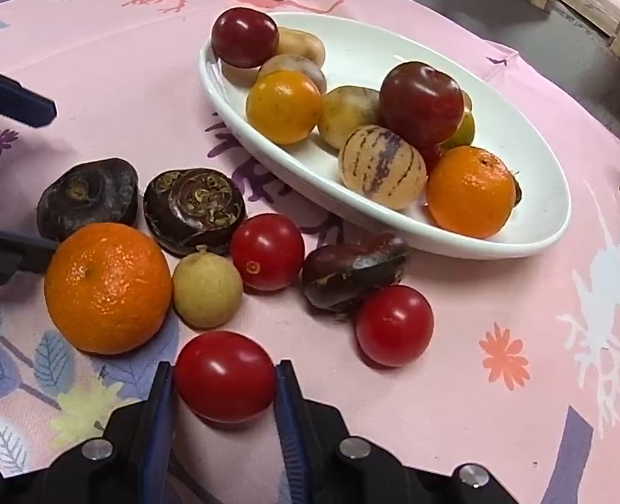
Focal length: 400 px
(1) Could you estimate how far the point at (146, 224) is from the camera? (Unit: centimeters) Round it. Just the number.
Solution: 16
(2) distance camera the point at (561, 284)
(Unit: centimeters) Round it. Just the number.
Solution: 22
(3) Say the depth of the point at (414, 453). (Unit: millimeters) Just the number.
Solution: 134
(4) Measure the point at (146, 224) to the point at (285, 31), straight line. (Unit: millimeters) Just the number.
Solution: 167
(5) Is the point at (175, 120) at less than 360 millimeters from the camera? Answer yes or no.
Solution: yes
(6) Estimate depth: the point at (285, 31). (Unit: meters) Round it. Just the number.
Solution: 0.24
